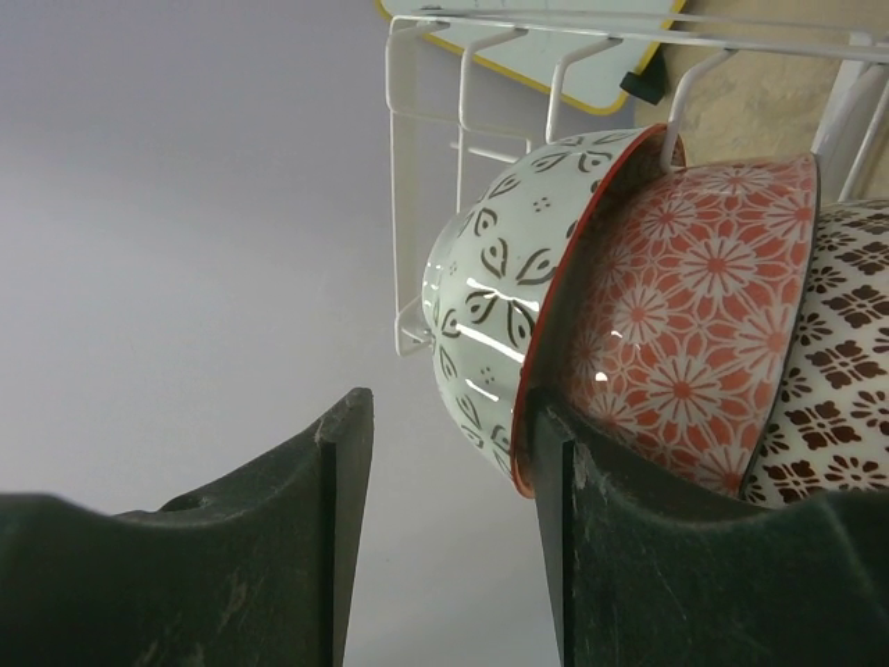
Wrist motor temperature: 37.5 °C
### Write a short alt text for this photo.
Gripper reaching for patterned bowls in a white wire rack

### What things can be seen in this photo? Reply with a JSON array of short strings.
["white bowl with dark leaf-like pattern and red rim", "red-pink bowl with white flower pattern", "white bowl with dark brown pattern", "white wire rack", "dark gripper fingers", "pale board with yellow edge", "plain grey surface"]

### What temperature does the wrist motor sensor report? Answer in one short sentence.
The wrist motor temperature is 37.5 °C.

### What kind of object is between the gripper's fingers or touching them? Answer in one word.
Bowl

### Sideways distance, fingertips to the red-pink bowl at pixel (695, 320)? Give it in centimetres.
Something like 4.8 centimetres right.

